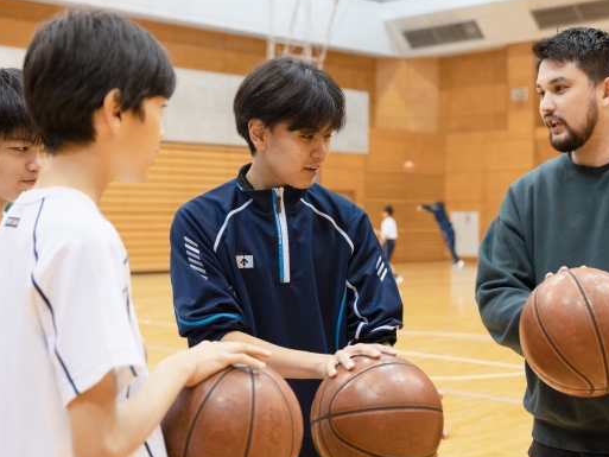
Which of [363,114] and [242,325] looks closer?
[242,325]

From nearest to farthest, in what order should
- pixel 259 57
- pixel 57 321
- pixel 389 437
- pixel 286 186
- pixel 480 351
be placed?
pixel 57 321
pixel 389 437
pixel 286 186
pixel 480 351
pixel 259 57

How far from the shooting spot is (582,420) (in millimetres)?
2494

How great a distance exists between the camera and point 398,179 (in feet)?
81.0

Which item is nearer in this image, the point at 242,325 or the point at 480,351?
the point at 242,325

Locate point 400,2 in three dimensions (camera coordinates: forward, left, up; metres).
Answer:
(23.40, -2.69, 6.32)

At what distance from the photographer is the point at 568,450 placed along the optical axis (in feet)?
8.40

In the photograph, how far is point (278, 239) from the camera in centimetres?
242

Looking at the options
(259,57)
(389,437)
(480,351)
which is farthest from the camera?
(259,57)

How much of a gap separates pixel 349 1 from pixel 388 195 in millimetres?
5599

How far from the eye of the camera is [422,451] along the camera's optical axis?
2.12 meters

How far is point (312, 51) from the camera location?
22.6 m

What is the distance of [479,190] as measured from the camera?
81.5 ft

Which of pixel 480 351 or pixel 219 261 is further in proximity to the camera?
pixel 480 351

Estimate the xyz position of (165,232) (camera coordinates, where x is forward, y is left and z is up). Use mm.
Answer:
(20171, 3269, -81)

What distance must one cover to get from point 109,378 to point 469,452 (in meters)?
4.56

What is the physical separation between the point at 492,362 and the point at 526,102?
15.9 metres

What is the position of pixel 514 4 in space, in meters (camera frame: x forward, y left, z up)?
(21.34, -5.41, 5.78)

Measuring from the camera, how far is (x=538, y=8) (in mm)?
21184

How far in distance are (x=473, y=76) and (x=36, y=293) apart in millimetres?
24709

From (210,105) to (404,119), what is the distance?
282 inches

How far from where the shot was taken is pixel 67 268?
1.45 meters

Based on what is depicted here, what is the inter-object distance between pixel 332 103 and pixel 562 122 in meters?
0.76
